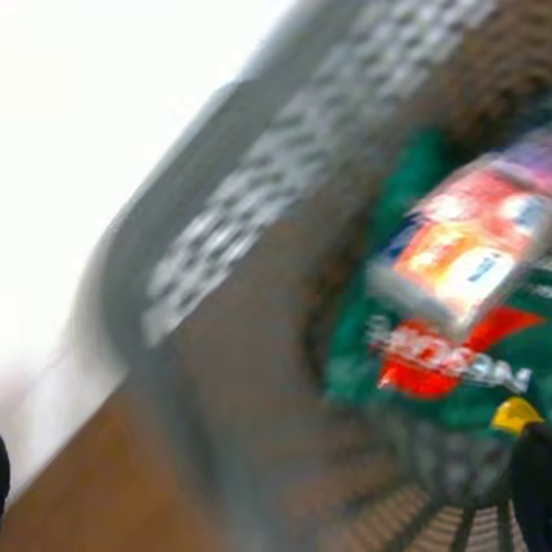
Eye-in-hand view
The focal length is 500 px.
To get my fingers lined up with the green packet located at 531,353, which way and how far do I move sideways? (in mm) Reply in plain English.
To be in line with the green packet located at 531,353, the fingertips should slide 197 millimeters right.
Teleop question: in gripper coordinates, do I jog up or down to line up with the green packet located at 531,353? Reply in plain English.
For pointing at the green packet located at 531,353, the required vertical shift in the tool frame is down.
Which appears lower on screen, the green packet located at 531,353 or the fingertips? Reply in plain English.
The fingertips are lower in the photo.
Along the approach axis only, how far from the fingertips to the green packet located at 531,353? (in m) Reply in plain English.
The approach-axis offset between the TCP and the green packet located at 531,353 is 0.239 meters.
